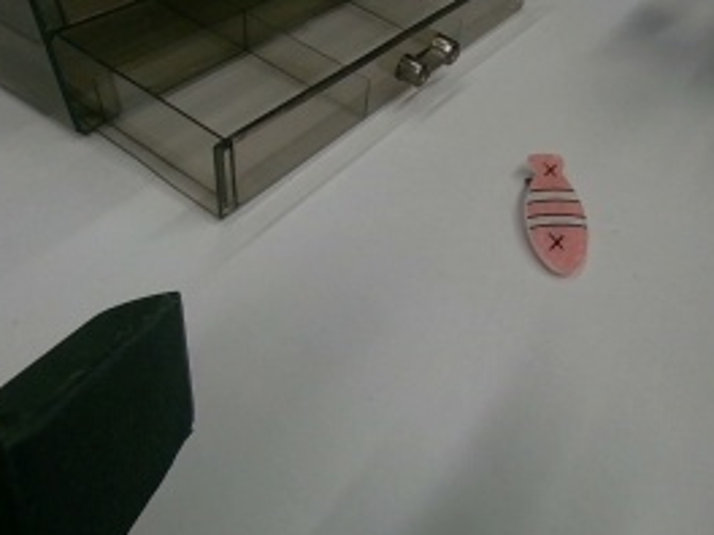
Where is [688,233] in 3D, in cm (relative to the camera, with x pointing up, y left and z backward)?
(1.3, -12.7, -21.5)

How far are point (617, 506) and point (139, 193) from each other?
178mm

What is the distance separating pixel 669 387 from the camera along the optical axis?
0.171 m

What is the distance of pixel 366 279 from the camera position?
190 mm

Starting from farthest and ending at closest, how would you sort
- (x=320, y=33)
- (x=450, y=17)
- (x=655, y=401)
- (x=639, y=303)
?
(x=320, y=33) > (x=450, y=17) > (x=639, y=303) > (x=655, y=401)

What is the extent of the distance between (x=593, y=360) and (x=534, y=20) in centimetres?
21.6

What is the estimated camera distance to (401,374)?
0.554 ft

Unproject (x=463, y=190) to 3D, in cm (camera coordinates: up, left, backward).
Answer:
(2.9, -4.1, -22.1)

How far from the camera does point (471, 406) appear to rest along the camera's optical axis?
0.536 ft

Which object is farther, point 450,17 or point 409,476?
point 450,17

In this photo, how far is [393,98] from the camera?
0.255m

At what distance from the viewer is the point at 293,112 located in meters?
0.198

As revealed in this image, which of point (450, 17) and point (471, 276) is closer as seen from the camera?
point (471, 276)

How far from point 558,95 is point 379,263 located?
13.9 cm

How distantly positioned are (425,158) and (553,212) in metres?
0.055

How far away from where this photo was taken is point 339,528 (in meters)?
0.141

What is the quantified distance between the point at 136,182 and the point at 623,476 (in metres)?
0.181

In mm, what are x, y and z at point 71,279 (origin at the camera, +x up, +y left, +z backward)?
(-4, 85, -183)

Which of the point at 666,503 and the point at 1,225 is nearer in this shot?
the point at 666,503

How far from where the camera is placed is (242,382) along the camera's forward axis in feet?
0.539

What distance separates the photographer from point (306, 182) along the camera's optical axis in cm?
21.7

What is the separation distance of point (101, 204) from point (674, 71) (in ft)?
0.911

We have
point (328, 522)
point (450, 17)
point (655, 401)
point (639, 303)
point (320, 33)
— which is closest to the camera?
point (328, 522)
